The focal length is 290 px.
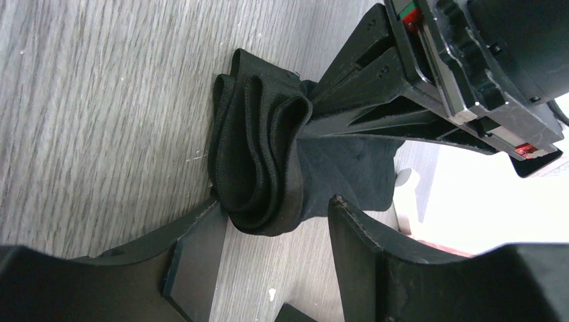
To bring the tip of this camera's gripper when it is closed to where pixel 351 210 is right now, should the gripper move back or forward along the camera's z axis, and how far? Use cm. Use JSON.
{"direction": "back", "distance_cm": 3.4}

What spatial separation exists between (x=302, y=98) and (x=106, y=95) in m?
0.083

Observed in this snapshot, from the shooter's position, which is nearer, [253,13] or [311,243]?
[253,13]

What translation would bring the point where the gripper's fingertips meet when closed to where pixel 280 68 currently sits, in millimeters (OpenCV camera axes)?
(3, -72, 14)

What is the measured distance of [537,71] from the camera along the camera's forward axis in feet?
0.353

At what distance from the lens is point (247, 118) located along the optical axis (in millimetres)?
136

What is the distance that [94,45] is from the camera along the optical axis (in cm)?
9.6

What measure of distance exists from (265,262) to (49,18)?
0.541ft

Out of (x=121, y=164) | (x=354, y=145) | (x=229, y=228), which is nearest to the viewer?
(x=121, y=164)

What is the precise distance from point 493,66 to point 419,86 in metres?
0.027

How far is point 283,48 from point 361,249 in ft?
0.413

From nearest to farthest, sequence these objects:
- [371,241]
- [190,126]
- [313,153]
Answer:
[371,241]
[190,126]
[313,153]

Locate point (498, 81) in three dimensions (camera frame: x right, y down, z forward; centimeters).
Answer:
(7.6, -2.9, 10.1)

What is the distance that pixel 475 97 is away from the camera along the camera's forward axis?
0.313ft

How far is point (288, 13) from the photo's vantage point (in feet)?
0.544

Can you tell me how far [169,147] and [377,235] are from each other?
9.0 centimetres

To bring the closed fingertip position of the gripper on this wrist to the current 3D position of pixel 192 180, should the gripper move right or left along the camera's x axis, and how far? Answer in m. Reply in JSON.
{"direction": "left", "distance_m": 0.039}

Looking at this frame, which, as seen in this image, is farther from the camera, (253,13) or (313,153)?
(313,153)

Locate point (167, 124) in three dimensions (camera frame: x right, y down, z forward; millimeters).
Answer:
(-48, -17, 122)

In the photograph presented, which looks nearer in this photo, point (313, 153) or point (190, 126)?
point (190, 126)

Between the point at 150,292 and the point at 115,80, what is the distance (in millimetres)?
77

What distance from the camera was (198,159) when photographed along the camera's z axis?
13.7 centimetres

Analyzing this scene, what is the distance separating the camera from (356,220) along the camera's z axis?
4.10 inches

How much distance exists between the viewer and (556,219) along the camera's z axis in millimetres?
505

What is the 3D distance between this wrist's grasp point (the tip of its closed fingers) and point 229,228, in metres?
0.034

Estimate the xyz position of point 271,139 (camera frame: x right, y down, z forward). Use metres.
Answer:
(-0.004, -0.012, 0.137)

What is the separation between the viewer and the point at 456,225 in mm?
592
